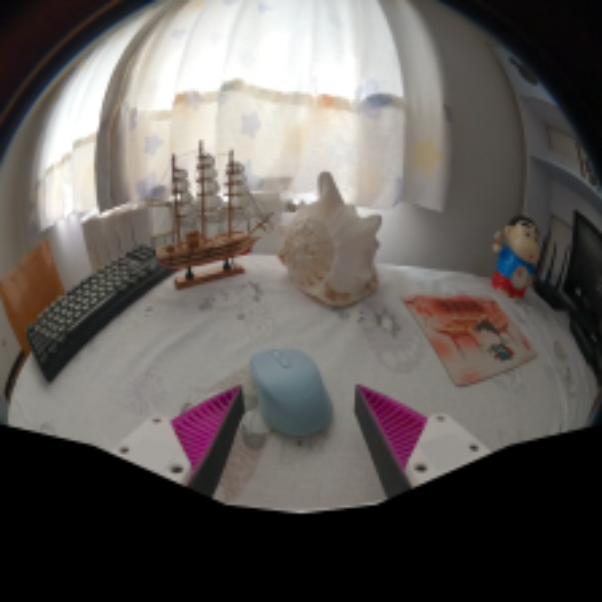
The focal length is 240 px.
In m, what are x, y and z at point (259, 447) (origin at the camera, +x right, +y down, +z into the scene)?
(-0.035, 0.122, 0.165)

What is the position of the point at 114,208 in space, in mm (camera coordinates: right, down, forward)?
(-562, -276, 488)

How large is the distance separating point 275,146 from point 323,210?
381mm

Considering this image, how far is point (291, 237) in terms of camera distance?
0.370m

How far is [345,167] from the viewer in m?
0.516

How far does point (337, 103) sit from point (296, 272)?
1.487 feet

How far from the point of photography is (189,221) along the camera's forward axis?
0.314 meters

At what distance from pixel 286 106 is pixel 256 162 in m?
0.198

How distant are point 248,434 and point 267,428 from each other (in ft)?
0.057

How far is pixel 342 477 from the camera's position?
0.474ft

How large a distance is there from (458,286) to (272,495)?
51.8 centimetres

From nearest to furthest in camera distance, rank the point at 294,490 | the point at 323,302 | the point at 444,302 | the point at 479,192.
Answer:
the point at 294,490 < the point at 323,302 < the point at 444,302 < the point at 479,192

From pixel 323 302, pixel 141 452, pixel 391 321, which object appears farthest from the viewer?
pixel 323 302

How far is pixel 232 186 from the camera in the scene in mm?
333

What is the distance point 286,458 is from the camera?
0.521 feet

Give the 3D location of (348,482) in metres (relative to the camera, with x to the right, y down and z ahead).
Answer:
(0.037, 0.144, 0.140)

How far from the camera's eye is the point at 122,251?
63.9 centimetres

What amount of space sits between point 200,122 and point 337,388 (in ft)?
2.318

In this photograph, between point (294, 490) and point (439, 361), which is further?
point (439, 361)

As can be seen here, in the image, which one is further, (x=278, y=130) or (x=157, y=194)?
(x=157, y=194)

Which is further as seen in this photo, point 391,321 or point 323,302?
point 323,302

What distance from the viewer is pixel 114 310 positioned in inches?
10.53

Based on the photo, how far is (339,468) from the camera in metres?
0.151
